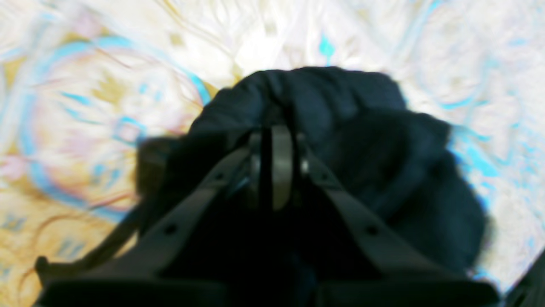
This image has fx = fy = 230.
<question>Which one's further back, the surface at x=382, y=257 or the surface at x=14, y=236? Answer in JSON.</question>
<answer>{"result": "surface at x=14, y=236"}</answer>
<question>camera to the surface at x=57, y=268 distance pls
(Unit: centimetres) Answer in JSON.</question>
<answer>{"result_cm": 11.4}</answer>
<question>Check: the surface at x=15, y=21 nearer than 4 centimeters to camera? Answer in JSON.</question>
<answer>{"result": false}</answer>
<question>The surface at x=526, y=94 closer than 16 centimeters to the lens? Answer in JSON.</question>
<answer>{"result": false}</answer>
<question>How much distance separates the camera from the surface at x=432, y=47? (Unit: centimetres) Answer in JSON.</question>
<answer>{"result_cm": 20.0}</answer>
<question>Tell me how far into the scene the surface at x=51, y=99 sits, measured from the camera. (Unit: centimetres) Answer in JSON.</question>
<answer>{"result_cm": 10.9}</answer>
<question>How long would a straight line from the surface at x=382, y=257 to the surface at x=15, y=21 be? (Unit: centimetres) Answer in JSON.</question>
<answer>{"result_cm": 17.4}</answer>
